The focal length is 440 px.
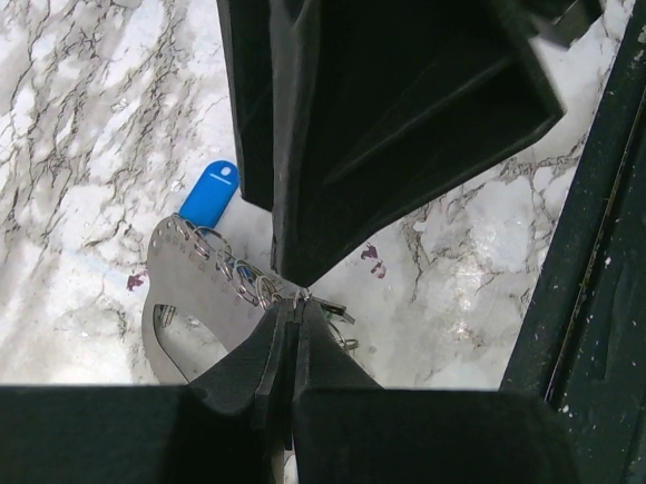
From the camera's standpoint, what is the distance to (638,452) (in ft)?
0.736

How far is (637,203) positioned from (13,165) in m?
0.380

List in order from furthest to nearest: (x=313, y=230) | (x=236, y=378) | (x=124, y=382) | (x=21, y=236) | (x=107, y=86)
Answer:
1. (x=107, y=86)
2. (x=21, y=236)
3. (x=124, y=382)
4. (x=313, y=230)
5. (x=236, y=378)

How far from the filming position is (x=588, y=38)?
0.948ft

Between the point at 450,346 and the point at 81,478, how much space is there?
23.0 cm

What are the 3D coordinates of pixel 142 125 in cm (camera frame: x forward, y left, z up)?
(27.3, 11.3, 7.3)

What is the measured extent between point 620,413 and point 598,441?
0.064 feet

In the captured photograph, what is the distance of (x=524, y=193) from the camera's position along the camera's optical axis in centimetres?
26.1

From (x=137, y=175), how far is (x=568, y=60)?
282 millimetres

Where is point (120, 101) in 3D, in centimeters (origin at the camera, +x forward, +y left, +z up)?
(27.7, 12.9, 8.9)

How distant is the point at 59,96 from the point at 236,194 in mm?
136

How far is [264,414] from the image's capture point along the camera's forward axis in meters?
0.069

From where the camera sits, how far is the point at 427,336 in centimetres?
23.9

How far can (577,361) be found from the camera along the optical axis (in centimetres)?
23.8

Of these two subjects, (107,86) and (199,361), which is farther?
(107,86)

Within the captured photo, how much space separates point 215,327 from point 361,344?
0.083 m

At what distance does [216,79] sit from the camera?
11.08 inches

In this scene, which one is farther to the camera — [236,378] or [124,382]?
[124,382]

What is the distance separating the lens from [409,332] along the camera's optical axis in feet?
0.787

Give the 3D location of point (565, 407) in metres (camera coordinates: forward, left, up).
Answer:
(0.231, -0.130, -0.089)

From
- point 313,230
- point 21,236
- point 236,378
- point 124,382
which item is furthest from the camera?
point 21,236

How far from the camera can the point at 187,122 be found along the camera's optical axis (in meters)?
0.273

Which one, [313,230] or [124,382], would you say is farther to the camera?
[124,382]
